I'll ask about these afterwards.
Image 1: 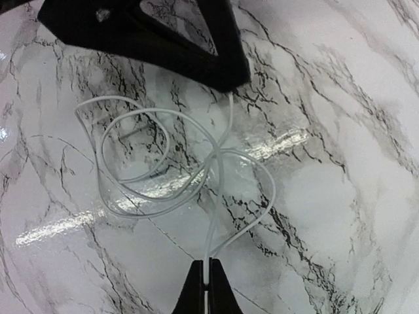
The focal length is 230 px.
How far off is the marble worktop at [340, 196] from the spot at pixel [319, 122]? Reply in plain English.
Roughly 4.4 cm in a straight line.
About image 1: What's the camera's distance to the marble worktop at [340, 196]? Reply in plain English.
11.2 cm or so.
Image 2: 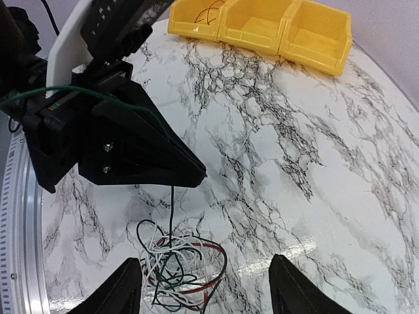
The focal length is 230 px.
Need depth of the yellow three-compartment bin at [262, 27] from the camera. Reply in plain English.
Looks like 45.2 cm.
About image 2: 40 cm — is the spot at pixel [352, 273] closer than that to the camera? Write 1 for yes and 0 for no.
1
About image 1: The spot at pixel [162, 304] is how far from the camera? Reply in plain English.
11.7 cm or so.
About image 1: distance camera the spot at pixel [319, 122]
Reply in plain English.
11.6 cm.
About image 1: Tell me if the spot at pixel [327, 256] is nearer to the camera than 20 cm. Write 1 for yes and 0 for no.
1
